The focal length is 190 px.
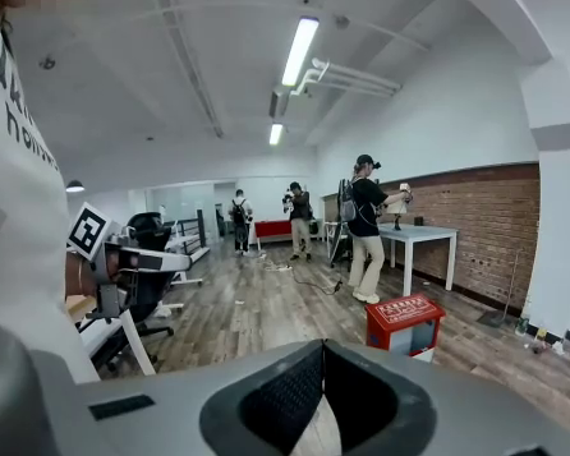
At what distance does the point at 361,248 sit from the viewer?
1961 mm

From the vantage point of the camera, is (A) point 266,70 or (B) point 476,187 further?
(A) point 266,70

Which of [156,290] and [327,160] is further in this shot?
[327,160]

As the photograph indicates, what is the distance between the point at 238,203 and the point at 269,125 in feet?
7.31

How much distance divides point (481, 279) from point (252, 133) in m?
5.99

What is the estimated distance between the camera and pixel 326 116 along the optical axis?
3.99 m

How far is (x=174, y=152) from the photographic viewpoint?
17.527 feet

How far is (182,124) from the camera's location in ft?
15.20

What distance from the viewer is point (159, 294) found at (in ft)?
0.97

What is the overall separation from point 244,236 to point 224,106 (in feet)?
9.86

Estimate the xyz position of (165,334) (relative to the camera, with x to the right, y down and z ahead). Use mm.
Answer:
(-1176, 958, 1595)

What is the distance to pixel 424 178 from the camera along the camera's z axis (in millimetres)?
2102

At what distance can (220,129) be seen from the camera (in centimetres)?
507.5

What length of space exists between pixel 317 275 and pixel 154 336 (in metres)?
2.23

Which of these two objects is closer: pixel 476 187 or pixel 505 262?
pixel 505 262

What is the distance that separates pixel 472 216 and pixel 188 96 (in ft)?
16.65

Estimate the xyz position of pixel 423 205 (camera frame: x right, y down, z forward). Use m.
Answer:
(1.820, -0.348, 2.153)

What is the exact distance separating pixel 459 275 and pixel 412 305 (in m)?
1.60

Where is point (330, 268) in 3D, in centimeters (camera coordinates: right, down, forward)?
(75.0, 68.8, 312.2)

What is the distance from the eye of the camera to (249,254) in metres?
4.79

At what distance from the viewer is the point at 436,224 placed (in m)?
1.95

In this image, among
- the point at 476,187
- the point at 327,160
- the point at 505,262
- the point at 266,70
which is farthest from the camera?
the point at 327,160

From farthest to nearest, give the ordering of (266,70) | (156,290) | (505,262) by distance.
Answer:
1. (266,70)
2. (505,262)
3. (156,290)
